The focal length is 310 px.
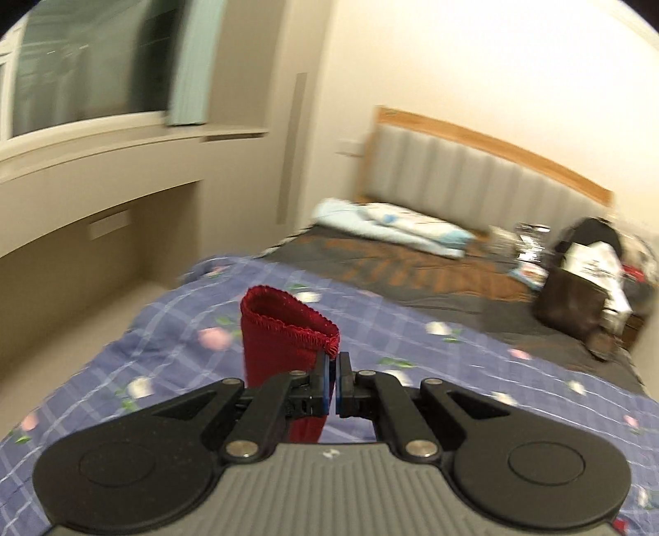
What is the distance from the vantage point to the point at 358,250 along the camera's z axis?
1095 millimetres

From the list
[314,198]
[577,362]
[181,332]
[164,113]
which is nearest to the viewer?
[181,332]

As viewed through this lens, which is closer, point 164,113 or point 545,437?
point 545,437

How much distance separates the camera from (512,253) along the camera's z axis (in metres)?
1.339

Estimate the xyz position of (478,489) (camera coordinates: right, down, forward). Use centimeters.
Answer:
(2.8, 3.8, 4.4)

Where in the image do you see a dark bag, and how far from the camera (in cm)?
(577, 289), 79.7 cm

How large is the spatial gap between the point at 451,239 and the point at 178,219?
118.7 cm

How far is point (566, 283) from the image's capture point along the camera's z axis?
81.6cm

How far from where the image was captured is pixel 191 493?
0.140ft

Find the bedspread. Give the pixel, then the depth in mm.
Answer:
(412, 330), 656 mm

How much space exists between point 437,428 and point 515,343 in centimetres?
84.2

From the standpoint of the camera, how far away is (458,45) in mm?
1296

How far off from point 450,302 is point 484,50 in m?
1.609

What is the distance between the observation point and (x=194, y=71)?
1.255m

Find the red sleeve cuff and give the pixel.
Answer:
(288, 322)

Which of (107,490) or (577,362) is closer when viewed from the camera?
(107,490)

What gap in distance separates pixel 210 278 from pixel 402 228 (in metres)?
0.829

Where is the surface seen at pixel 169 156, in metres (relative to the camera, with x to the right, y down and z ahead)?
(-0.601, -0.477, 0.940)

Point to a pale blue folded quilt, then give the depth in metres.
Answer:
(391, 232), 1.209 metres

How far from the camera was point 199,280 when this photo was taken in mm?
640

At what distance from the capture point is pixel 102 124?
1045 mm
